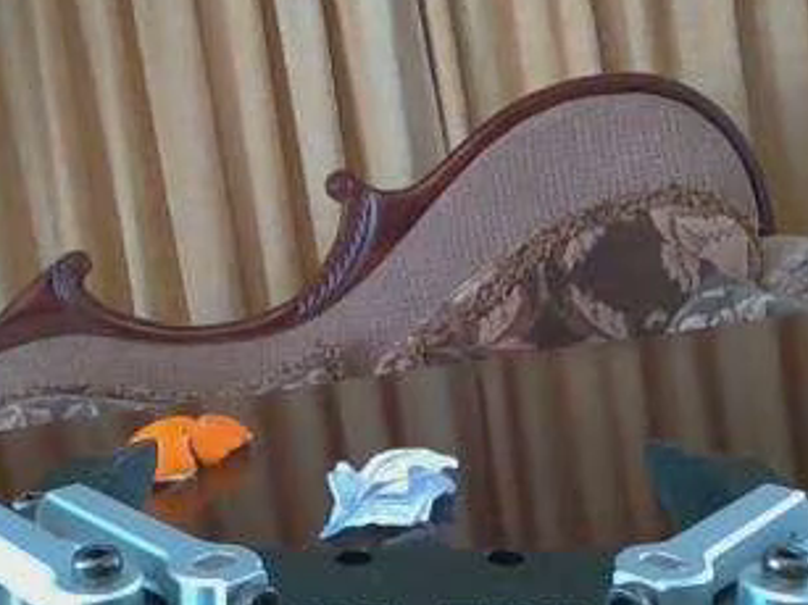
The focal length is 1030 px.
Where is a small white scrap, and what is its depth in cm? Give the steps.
Pixel: (398, 485)
Opposite edges: (335, 497), (455, 479)
Apparent size = √((455 - 335)² + (497 - 479)²) = 121 px
True size ≈ 6.2 cm
Distance from the camera = focal length · true size / apparent size = 1030 · 6.2 / 121 = 52.8 cm
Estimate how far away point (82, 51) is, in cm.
256.1
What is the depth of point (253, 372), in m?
1.959
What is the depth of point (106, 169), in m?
2.586
